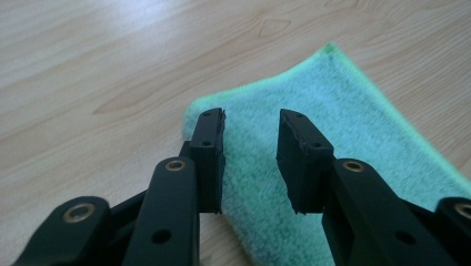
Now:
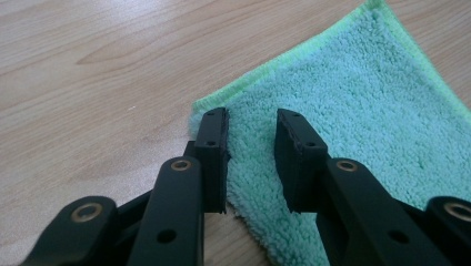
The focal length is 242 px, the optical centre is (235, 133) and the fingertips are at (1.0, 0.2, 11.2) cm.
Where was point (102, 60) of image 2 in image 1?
[113, 110]
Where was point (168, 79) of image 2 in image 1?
[168, 124]
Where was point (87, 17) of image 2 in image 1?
[101, 72]
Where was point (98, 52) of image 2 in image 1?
[110, 102]
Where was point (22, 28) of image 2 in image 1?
[50, 84]
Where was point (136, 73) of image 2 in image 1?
[141, 120]
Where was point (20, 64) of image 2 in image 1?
[48, 116]
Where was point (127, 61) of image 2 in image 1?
[134, 109]
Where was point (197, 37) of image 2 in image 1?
[193, 85]
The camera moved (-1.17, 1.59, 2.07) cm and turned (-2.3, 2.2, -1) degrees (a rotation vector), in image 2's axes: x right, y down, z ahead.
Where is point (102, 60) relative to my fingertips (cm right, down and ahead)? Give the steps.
Same point in image 1: (113, 110)
Lens distortion: small
Without the rotation = (113, 110) rotated by (2.3, -2.2, 1) degrees = (101, 97)
Shift in y = 97 - 60 = 37 px
Pixels from centre = 97 - 133 = -36 px
Depth = (focal length * move down - pixels from centre * move ahead) / shift = (242 * 1.59 - (-36) * 2.07) / 37 = (384.78 - (-74.52)) / 37 = 459.3 / 37 = 12.4 cm
Right of the camera = (x - centre x) * depth / focal length = (102 - 235) * 12.4 / 242 = -6.8 cm
Down from the camera = (y - centre y) * depth / focal length = (60 - 133) * 12.4 / 242 = -3.7 cm
Offset = (right, down, depth) - fingertips = (-6.8, -3.7, 12.4) - (1.0, 0.2, 11.2) = (-7.8, -3.9, 1.2) cm
Between the fingers? no
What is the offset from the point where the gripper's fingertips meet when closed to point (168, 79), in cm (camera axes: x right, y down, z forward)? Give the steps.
Same point in image 1: (168, 124)
Lens distortion: small
Without the rotation = (168, 124) rotated by (2.3, -2.2, 1) degrees = (158, 113)
Shift in y = 113 - 79 = 34 px
Pixels from centre = 113 - 133 = -20 px
Depth = (focal length * move down - pixels from centre * move ahead) / shift = (242 * 1.59 - (-20) * 2.07) / 34 = (384.78 - (-41.4)) / 34 = 426.18 / 34 = 12.5 cm
Right of the camera = (x - centre x) * depth / focal length = (168 - 235) * 12.5 / 242 = -3.5 cm
Down from the camera = (y - centre y) * depth / focal length = (79 - 133) * 12.5 / 242 = -2.8 cm
Offset = (right, down, depth) - fingertips = (-3.5, -2.8, 12.5) - (1.0, 0.2, 11.2) = (-4.5, -3.0, 1.3) cm
Between the fingers? no
